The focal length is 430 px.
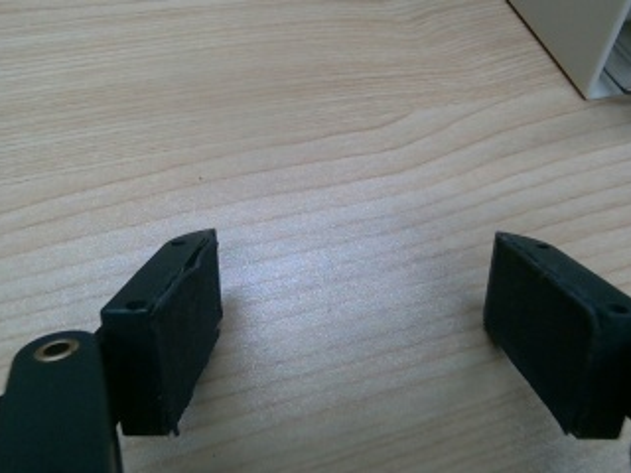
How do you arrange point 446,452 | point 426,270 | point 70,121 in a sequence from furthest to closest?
point 70,121
point 426,270
point 446,452

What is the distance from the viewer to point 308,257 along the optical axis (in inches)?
4.46

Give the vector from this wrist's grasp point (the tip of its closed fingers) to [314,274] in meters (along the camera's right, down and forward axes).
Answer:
(-0.010, 0.003, -0.002)

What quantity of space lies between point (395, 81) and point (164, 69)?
8.0 centimetres

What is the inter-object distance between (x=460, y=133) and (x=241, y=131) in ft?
0.229

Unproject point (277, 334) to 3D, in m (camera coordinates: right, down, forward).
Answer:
(-0.009, 0.024, 0.103)

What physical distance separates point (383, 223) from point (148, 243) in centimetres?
6.4

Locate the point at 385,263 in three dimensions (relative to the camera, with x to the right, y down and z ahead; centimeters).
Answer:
(1.8, 0.7, 11.3)

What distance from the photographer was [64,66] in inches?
5.81

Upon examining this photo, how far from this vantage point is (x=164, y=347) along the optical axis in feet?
0.212

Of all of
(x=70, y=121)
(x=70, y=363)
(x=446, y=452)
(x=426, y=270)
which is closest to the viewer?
(x=70, y=363)

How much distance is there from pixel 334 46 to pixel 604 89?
94 mm

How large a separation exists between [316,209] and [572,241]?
71 mm

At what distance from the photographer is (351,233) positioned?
11.7cm

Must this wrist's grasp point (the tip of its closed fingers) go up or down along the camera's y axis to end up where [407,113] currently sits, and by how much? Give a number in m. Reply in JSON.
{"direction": "up", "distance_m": 0.047}

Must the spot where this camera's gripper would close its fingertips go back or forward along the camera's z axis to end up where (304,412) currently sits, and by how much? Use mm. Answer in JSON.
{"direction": "back", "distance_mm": 18}

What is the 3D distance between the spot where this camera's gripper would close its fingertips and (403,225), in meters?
0.019

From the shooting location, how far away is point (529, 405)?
0.316 feet

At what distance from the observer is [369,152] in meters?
0.132

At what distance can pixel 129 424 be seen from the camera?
66mm

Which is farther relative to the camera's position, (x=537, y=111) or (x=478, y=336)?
(x=537, y=111)

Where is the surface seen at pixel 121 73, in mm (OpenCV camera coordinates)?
(-67, -56, 146)

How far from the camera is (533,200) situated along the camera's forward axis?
0.408ft

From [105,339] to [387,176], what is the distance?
90mm

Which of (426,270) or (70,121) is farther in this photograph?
(70,121)

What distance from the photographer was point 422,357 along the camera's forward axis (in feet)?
0.332
